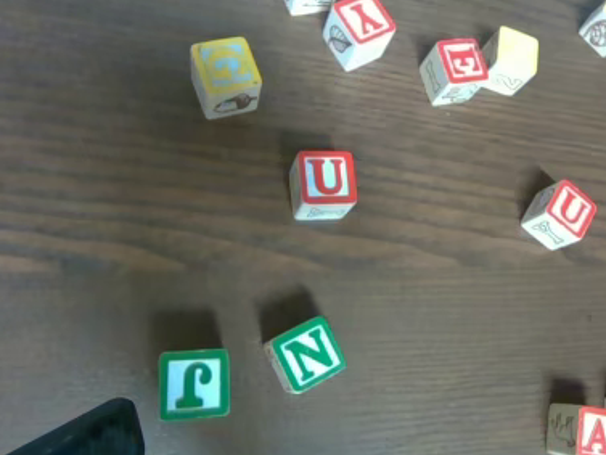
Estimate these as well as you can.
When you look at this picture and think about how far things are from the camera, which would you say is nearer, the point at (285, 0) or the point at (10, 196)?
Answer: point at (10, 196)
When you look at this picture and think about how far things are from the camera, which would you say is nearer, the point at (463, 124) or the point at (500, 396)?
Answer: point at (500, 396)
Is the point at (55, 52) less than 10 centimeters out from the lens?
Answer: No
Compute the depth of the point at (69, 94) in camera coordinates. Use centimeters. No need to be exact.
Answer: 30
